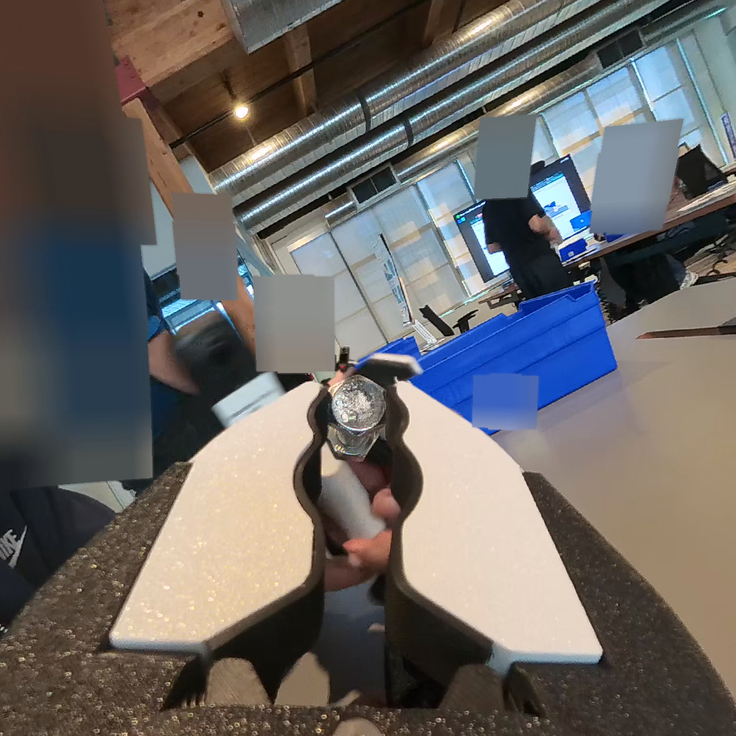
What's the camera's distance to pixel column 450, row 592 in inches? 2.7 in.
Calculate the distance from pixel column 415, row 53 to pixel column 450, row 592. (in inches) It's about 238.4 in.
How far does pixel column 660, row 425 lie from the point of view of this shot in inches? The depth is 14.3 in.
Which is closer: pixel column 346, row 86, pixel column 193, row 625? The closer one is pixel column 193, row 625.
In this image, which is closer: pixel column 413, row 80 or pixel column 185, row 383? Pixel column 185, row 383, by the look of it.
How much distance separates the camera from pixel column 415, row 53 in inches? Estimated at 205.3 in.
